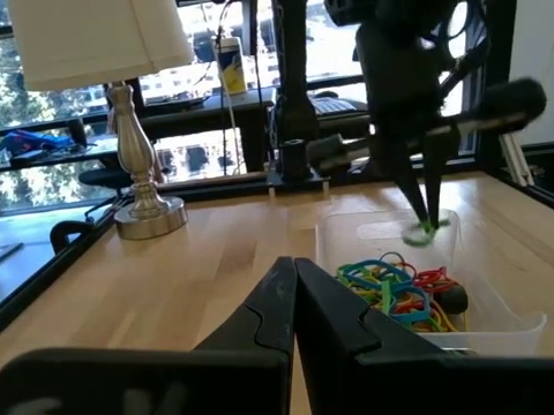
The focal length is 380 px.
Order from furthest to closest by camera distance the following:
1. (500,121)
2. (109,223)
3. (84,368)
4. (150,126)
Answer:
(150,126), (109,223), (500,121), (84,368)

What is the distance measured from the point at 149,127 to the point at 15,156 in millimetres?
1804

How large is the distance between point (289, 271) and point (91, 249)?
1.955 feet

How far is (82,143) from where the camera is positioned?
2.379 meters

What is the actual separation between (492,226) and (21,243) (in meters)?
3.965

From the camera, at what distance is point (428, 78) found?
0.960ft

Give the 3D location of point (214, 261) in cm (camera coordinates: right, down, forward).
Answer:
(-8.9, 7.5, 51.7)

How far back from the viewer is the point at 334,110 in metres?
1.072

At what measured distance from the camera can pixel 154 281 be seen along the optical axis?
1.568 feet

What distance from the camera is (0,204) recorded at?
3.564 m

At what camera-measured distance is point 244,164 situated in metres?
1.137

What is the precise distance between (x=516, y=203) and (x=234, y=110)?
76.9 cm

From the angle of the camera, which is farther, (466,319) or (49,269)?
(49,269)

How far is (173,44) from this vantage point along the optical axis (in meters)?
0.546

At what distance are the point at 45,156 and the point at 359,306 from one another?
2576 mm

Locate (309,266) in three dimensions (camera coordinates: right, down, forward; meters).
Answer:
(0.008, 0.016, 0.100)

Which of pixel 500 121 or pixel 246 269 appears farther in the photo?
pixel 246 269

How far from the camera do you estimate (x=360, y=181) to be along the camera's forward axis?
75.7cm

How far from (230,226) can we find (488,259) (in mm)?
373

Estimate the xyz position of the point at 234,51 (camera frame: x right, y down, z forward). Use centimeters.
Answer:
(-14.7, -53.5, 127.5)

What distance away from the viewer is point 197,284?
46.3cm

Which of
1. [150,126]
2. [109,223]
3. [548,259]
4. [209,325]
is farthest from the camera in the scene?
[150,126]

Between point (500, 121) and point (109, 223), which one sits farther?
point (109, 223)
